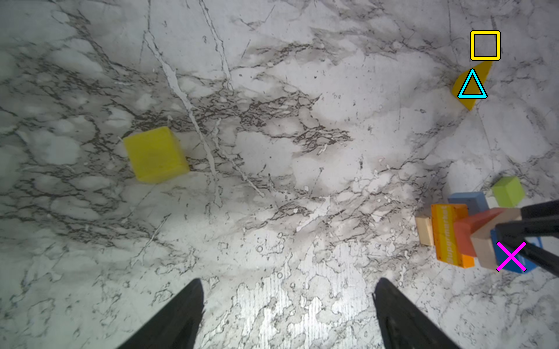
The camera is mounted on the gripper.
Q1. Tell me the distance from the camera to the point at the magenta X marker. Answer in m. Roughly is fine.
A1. 0.15 m

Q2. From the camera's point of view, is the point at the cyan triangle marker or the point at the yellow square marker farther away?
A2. The point at the yellow square marker

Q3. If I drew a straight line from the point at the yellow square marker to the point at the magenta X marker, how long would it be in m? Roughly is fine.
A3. 0.31 m

